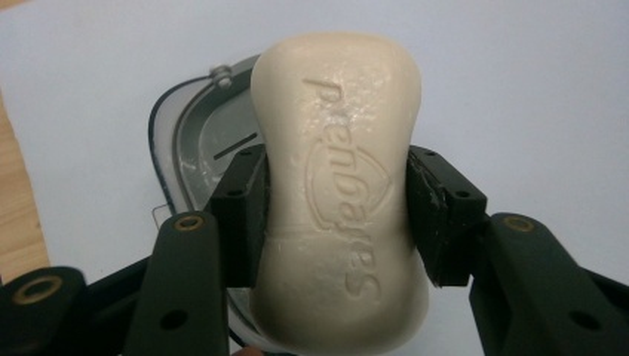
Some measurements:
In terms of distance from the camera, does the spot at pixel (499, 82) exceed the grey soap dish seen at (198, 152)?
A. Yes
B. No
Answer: A
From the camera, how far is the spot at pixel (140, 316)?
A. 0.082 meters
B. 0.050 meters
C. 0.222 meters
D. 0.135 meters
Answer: B
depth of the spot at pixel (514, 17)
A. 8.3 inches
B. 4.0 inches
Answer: A
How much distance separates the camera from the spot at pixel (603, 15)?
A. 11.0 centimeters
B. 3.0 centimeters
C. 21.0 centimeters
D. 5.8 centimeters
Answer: C
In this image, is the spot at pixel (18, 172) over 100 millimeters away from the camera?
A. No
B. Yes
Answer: B
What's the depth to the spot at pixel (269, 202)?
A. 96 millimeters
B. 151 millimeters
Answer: A
